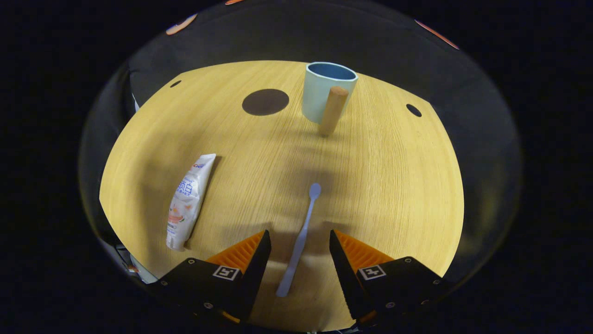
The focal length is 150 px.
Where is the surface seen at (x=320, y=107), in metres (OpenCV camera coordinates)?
(0.037, -0.115, 0.216)

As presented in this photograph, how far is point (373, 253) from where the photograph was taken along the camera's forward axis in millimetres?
93

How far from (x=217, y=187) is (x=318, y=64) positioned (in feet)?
0.916

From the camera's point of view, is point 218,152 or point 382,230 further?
point 218,152

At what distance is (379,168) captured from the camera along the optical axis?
0.214 m

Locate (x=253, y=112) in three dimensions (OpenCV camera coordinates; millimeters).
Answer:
(-86, -130, 260)

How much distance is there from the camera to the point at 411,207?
0.185m

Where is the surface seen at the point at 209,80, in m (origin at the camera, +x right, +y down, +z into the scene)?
(-0.285, -0.336, 0.331)

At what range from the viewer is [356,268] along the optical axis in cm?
7.7

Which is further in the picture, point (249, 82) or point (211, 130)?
point (249, 82)

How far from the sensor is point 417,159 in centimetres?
22.6

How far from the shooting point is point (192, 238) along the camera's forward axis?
154mm

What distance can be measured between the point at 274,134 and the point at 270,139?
14 millimetres

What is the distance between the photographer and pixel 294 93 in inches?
11.29

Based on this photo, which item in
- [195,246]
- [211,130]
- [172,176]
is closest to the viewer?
[195,246]

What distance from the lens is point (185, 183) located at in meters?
0.155

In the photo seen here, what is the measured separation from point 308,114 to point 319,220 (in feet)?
0.638

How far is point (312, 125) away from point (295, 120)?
33 millimetres

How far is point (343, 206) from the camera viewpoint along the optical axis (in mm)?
186

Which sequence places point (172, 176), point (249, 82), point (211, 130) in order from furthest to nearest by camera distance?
point (249, 82)
point (211, 130)
point (172, 176)

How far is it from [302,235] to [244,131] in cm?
20.6

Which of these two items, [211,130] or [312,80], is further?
[211,130]

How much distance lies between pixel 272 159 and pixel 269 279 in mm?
191
